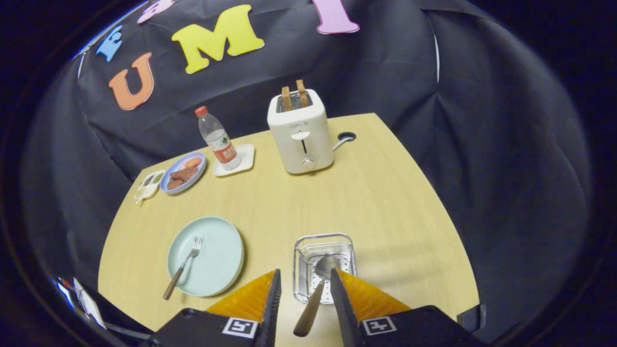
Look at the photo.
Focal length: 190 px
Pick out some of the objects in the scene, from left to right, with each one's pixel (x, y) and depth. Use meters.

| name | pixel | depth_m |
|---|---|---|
| plate of food | [188, 169] | 0.560 |
| plastic water bottle | [214, 133] | 0.440 |
| light green plate | [219, 262] | 0.323 |
| white square coaster | [246, 152] | 0.590 |
| white toaster | [301, 136] | 0.360 |
| spoon with wooden handle | [324, 267] | 0.258 |

